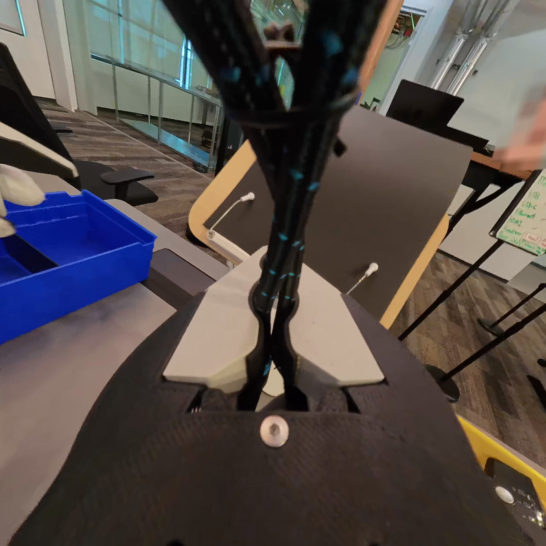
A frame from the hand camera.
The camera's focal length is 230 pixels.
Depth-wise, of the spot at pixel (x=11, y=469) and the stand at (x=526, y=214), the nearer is the spot at pixel (x=11, y=469).
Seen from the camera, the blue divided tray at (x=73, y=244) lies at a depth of nineteen inches.
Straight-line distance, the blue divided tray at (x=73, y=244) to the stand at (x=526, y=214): sixty inches.
